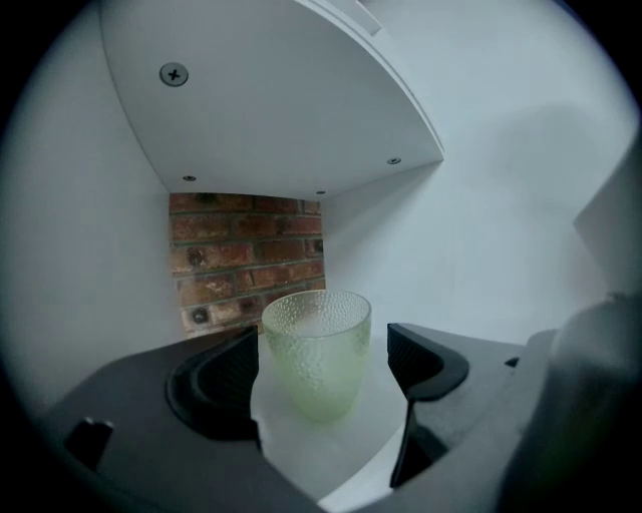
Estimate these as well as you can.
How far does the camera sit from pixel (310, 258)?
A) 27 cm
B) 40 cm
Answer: B)
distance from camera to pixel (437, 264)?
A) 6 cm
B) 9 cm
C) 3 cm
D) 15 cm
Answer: D)
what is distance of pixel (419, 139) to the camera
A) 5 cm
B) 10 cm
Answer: B)
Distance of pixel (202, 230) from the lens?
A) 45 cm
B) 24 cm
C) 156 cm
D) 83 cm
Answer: B)
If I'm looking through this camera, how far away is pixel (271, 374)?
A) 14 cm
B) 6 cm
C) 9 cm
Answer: A)
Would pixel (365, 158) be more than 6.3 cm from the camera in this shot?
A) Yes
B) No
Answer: A)
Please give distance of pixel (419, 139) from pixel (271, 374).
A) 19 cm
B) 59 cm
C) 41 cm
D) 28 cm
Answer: D)
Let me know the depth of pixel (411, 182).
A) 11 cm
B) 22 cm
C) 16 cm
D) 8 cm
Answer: C)
